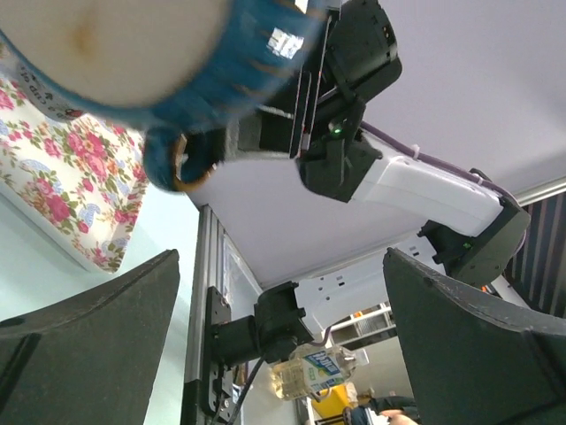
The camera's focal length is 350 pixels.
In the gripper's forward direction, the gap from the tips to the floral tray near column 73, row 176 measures 173 mm.
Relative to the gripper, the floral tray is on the left.
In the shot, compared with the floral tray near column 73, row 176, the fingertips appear lower.
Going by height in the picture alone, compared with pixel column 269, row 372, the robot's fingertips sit higher.
